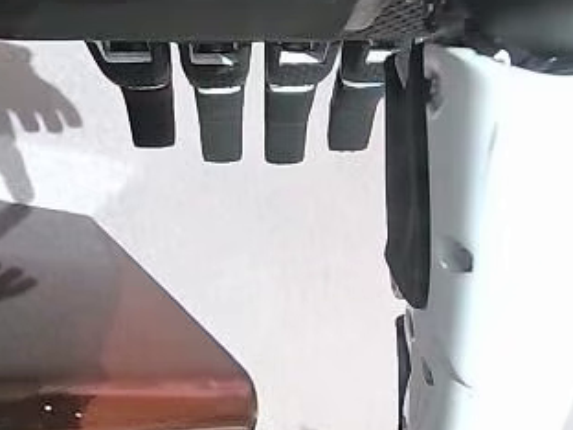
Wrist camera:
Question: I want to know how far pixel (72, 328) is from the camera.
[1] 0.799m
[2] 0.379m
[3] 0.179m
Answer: 2

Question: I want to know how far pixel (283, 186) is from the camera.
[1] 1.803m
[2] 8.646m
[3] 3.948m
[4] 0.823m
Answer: 4

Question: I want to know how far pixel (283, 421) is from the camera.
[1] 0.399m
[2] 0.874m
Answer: 2

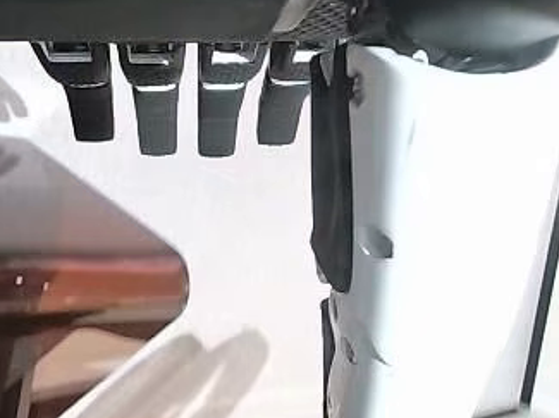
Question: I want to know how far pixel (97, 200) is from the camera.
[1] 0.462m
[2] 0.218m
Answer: 1

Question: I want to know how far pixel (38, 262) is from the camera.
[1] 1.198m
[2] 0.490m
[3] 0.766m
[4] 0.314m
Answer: 4

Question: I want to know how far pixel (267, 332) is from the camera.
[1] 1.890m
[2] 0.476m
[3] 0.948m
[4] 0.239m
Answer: 3

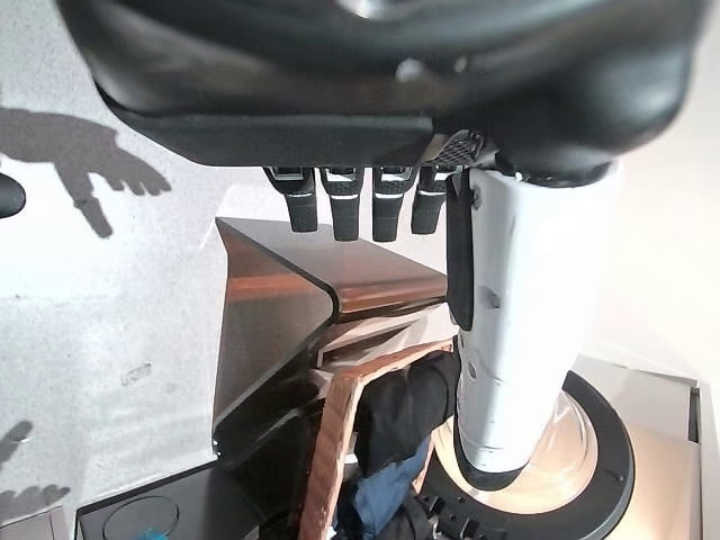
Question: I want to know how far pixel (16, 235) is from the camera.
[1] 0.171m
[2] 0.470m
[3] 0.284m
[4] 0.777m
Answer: 2

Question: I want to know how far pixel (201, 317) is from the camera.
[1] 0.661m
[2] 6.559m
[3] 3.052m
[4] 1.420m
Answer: 1

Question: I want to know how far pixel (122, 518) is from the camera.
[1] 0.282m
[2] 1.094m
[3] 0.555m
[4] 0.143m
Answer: 3

